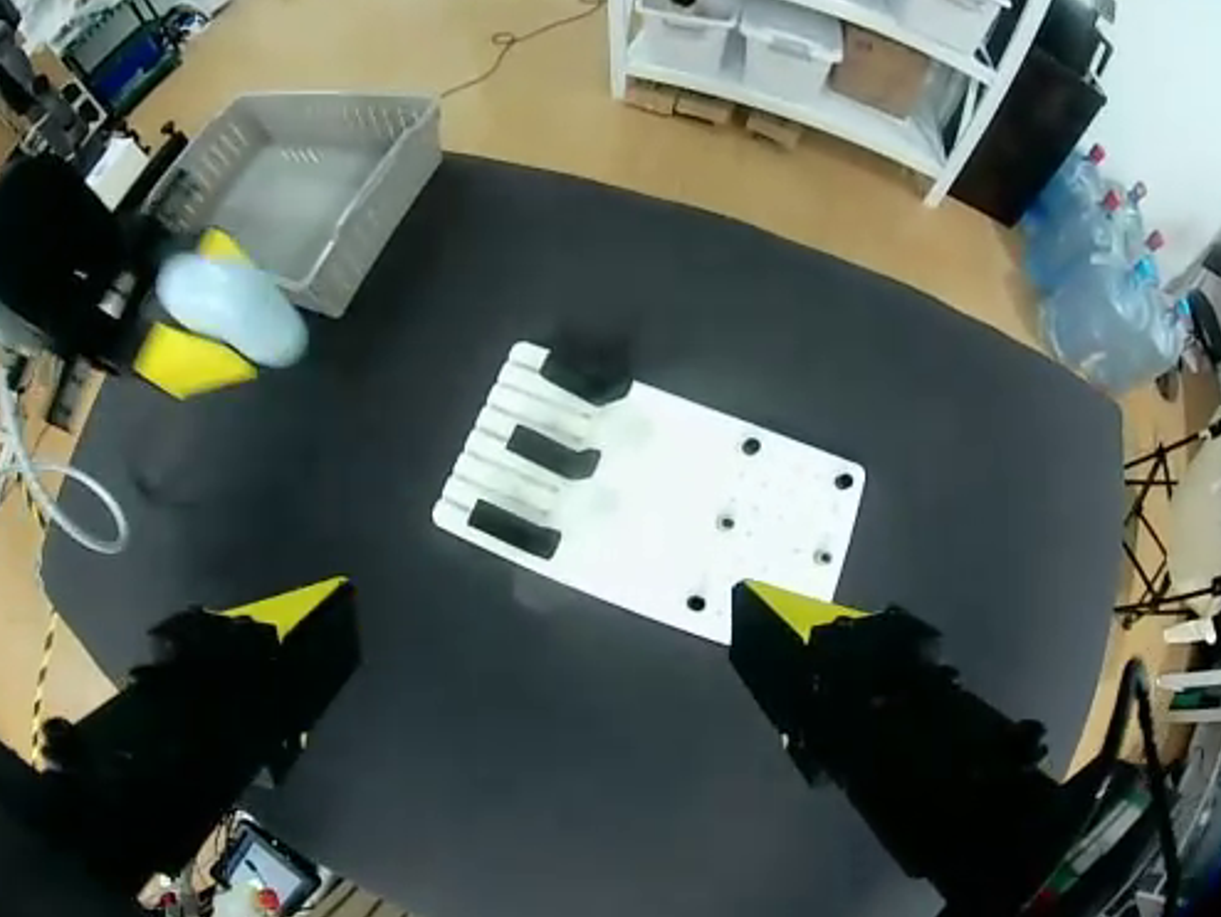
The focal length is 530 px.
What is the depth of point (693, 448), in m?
0.374
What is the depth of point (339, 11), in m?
2.057
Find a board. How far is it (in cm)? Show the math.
Location: (757, 510)
Edges: (614, 603), (690, 400)
Size in the image = sqrt((690 - 614)^2 + (603 - 400)^2) = 217 px
True size: about 15.9 cm
Depth = focal length * true size / size in the image = 530 * 15.9 / 217 = 38.8 cm
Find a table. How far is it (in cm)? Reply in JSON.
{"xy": [376, 722], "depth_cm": 32.2}
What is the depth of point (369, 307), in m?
0.445
